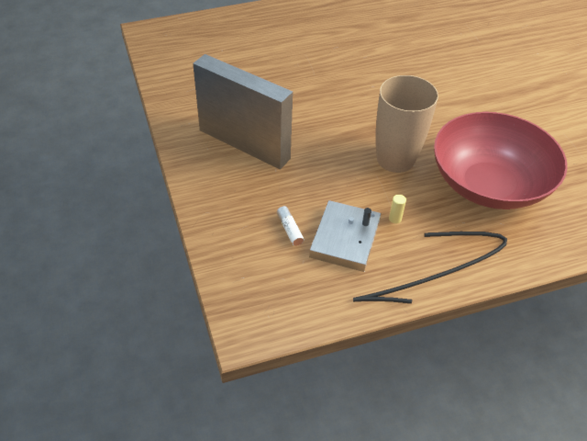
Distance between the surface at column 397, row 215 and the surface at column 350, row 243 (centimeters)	9.1
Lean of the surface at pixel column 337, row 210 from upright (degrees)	90
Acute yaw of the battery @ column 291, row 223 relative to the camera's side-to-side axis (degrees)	68
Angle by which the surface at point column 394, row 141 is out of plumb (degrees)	4
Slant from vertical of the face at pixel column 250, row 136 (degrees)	0
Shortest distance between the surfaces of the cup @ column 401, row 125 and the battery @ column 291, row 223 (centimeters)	18.0
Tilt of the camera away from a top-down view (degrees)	41
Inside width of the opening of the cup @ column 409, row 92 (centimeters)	8.3
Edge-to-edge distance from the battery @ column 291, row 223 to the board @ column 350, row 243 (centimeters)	1.5
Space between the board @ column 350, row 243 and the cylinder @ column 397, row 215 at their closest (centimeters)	1.4
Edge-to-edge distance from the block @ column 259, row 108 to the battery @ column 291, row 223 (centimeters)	9.4
